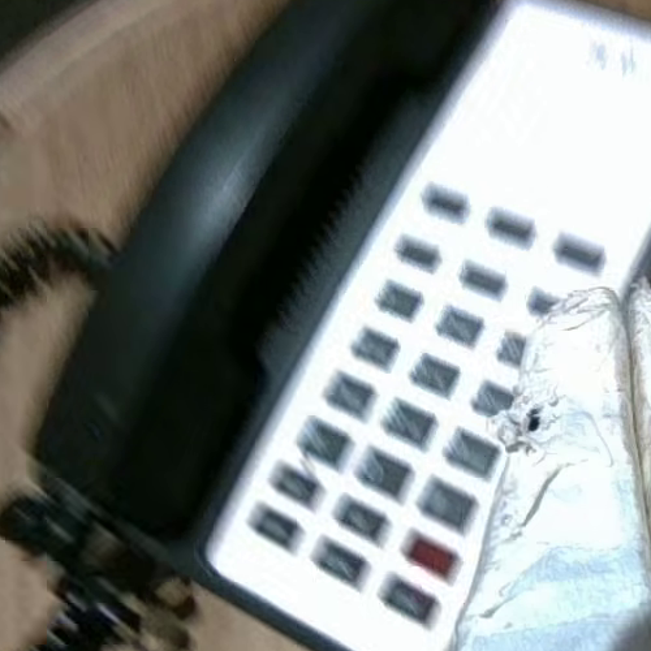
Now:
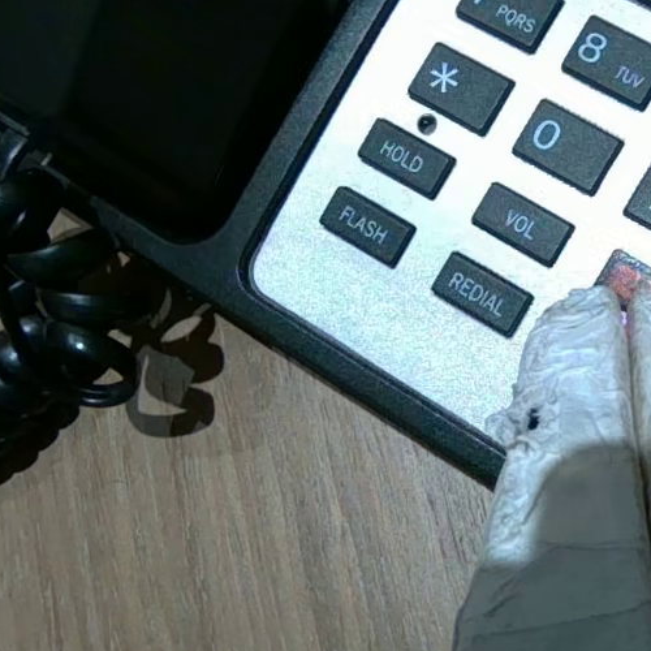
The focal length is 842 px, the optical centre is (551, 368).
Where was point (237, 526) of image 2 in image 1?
out of view
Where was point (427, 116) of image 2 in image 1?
[306, 460]
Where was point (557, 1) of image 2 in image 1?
[374, 390]
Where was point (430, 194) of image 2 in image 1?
[309, 506]
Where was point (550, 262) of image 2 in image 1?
[377, 540]
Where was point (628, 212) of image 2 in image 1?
[419, 508]
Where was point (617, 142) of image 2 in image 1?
[411, 467]
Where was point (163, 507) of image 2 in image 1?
out of view
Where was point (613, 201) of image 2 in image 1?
[412, 501]
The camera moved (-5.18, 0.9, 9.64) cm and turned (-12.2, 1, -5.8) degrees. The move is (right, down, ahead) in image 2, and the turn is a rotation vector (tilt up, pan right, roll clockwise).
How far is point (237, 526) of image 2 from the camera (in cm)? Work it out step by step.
Same point in image 1: out of view, so can't triangulate
Depth by eye ≈ 15.9 cm
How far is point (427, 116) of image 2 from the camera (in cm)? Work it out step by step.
Same point in image 1: (306, 460)
Lens distortion: small
Corrected for the turn = (306, 460) rotated by (12.2, -1, 5.8) degrees = (290, 254)
Shift in y = 254 − 116 = 138 px
Pixels from centre = 254 − 368 = -114 px
Depth = (focal length × move down − pixels from centre × move ahead) ÷ shift = (842 × 0.9 − (-114) × 9.64) ÷ 138 = (757.8 − (-1098.96)) ÷ 138 = 1856.76 ÷ 138 = 13.5 cm
